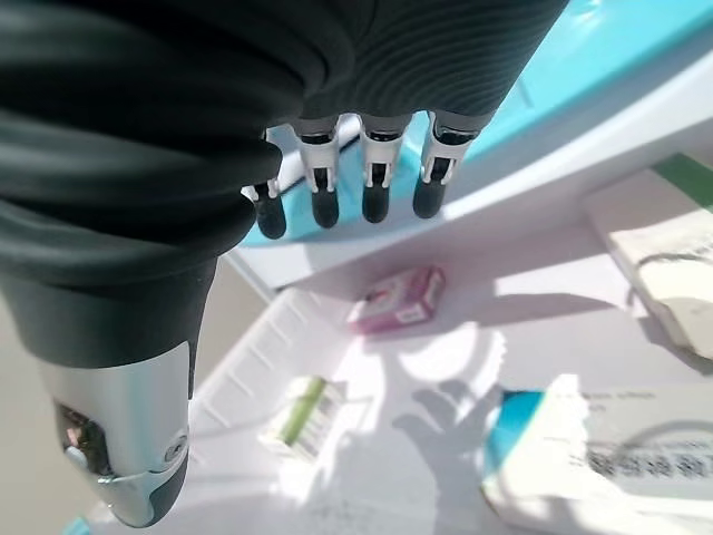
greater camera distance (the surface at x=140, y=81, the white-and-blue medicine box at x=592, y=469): white-and-blue medicine box at x=592, y=469
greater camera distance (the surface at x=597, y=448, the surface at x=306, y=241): surface at x=306, y=241
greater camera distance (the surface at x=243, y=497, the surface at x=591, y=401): surface at x=243, y=497
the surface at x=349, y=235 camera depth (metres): 0.290
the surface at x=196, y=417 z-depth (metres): 0.284
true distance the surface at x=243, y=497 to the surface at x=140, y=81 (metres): 0.330
